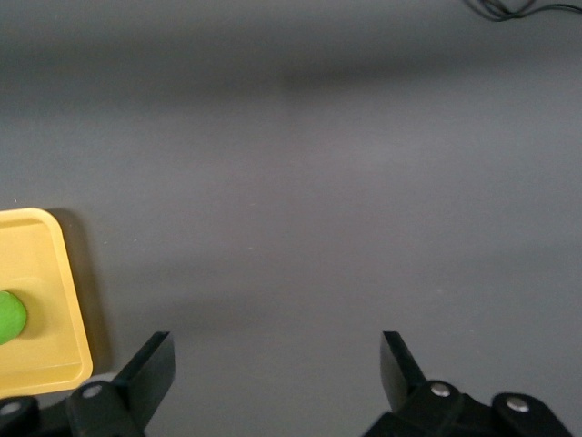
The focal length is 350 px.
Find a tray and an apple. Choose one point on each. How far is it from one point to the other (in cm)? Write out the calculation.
Tray: pixel (45, 273), depth ~ 50.2 cm
Apple: pixel (7, 317), depth ~ 47.1 cm
Gap across the image ~ 6.2 cm
Depth gap = 50.2 - 47.1 = 3.1 cm
Total distance = sqrt(gap across the image**2 + depth gap**2) = sqrt(6.2**2 + 3.1**2) = 6.9 cm
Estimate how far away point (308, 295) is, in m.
0.525
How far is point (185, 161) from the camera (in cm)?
49.0
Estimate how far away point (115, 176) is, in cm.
48.9
